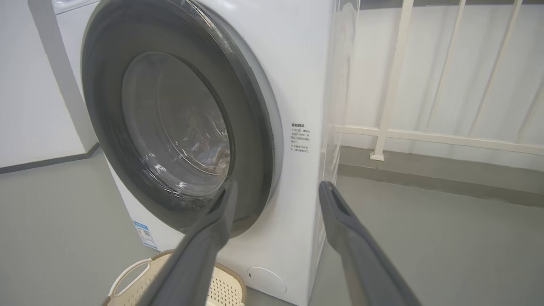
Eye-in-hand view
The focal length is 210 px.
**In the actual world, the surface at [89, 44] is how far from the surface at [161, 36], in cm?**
19.2 cm.

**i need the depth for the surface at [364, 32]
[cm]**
102.4 cm.

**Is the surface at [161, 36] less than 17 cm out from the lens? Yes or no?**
No.

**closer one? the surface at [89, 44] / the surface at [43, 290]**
The surface at [89, 44].

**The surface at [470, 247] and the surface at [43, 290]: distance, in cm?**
141.4 cm.

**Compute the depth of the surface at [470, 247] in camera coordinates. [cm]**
69.8 cm.

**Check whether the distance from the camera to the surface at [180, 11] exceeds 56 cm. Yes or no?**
No.

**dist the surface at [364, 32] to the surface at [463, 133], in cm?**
71.4 cm.

